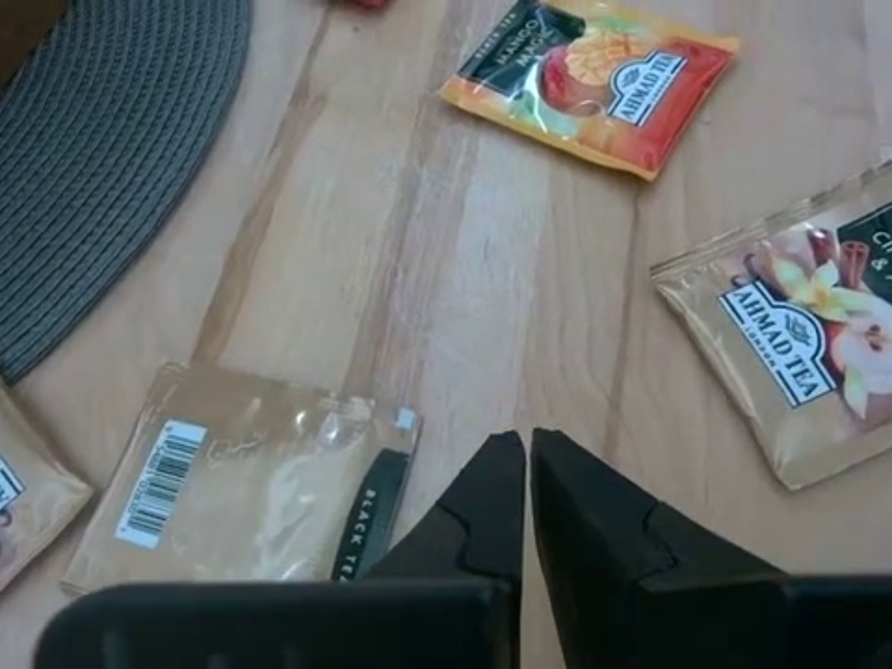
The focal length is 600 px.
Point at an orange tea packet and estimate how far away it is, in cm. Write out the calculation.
Location: (590, 73)
Edges: (485, 41), (695, 111)
Size in the image = √((695 - 485)² + (111 - 41)²) = 221 px
Physical size ≈ 7.5 cm
Distance = focal length × physical size / size in the image = 600 × 7.5 / 221 = 20.4 cm
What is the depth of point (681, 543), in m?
0.064
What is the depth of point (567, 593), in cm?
8.3
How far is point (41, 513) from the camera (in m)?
0.155
